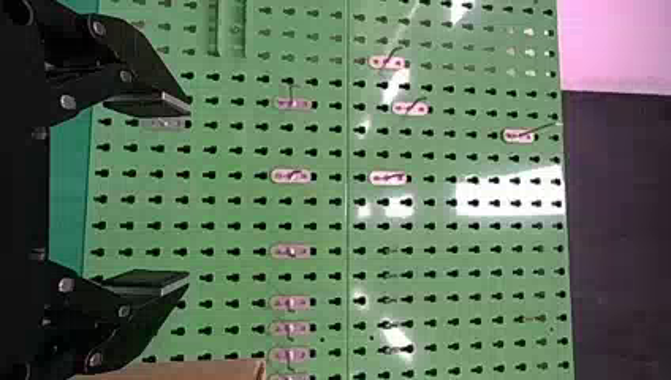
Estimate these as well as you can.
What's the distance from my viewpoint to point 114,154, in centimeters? Approx. 71.9 cm
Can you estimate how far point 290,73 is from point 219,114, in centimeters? Approx. 18.5 cm
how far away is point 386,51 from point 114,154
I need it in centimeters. Approx. 64.9 cm
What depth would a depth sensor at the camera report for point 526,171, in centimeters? Approx. 82.9 cm
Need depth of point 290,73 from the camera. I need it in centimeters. Approx. 77.7 cm
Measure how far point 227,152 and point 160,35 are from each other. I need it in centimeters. Approx. 29.9 cm
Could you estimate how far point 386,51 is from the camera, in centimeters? Approx. 81.0 cm
